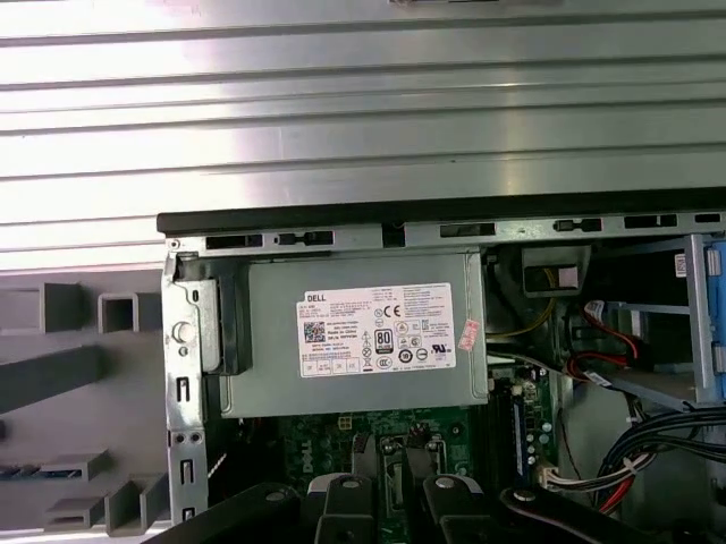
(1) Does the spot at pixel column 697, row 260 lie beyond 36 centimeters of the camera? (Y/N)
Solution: N
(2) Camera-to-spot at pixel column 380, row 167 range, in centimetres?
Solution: 38.6 centimeters
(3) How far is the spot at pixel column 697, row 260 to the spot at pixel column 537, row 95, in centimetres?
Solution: 22.9 centimeters
